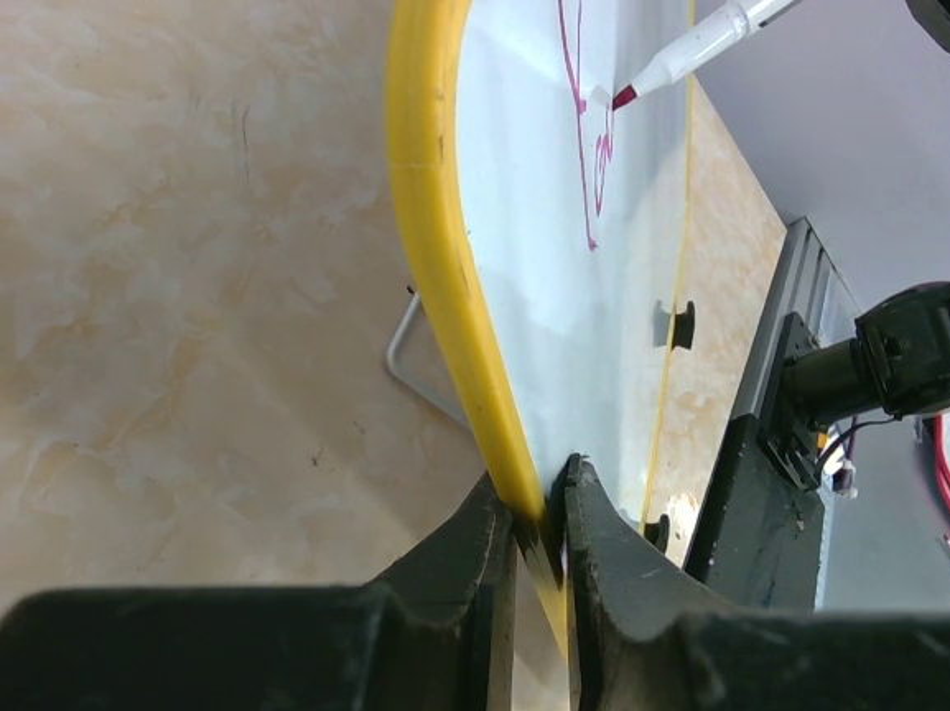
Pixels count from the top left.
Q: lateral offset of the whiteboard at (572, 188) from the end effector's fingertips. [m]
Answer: right 0.006 m
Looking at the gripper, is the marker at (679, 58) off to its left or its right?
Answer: right
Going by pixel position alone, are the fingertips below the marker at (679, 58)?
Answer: yes
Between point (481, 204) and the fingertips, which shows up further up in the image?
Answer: point (481, 204)
